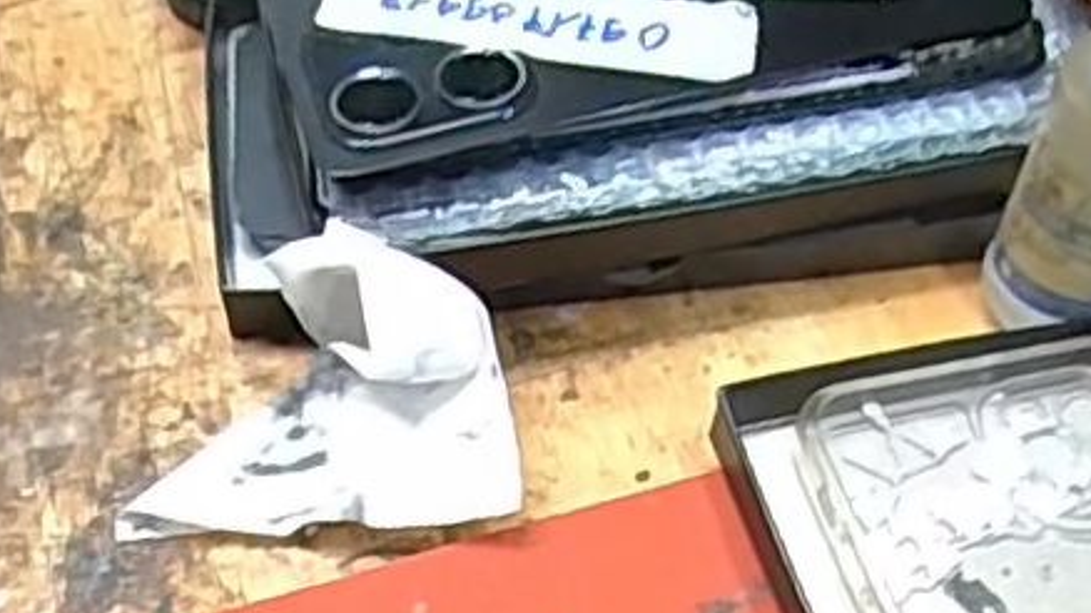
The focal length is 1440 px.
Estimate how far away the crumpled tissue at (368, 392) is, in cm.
28.9
